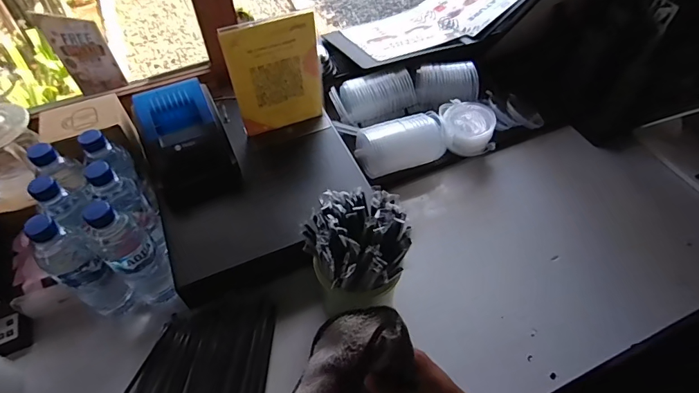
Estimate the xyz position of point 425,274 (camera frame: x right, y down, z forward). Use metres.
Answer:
(0.128, 0.131, 0.705)

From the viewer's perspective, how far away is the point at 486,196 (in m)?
0.795

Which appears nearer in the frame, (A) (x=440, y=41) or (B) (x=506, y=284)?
(B) (x=506, y=284)

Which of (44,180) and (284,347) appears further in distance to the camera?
(284,347)

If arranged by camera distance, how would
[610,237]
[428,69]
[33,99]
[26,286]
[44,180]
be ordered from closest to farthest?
[44,180], [26,286], [610,237], [428,69], [33,99]

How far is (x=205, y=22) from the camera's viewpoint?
0.798 metres

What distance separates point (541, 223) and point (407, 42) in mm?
482

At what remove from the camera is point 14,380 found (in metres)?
0.584

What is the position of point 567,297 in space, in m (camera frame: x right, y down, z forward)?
(0.352, 0.164, 0.680)

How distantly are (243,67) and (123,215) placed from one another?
0.282 m

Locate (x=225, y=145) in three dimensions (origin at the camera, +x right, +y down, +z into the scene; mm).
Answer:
(-202, -83, 685)

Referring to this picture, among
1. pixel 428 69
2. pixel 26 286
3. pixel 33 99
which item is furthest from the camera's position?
pixel 33 99

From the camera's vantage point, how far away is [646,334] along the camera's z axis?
2.081 feet

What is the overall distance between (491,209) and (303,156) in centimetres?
36.1

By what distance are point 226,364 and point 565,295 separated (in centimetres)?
53.9

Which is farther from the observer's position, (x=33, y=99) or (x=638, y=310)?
(x=33, y=99)

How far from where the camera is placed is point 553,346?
24.68 inches

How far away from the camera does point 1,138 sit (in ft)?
2.075

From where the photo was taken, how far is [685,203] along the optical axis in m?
0.781

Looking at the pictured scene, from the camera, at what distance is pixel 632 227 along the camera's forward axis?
74.9cm

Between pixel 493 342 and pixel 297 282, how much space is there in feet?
1.050

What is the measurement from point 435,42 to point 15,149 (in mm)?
786

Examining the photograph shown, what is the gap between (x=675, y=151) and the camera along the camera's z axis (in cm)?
82.9
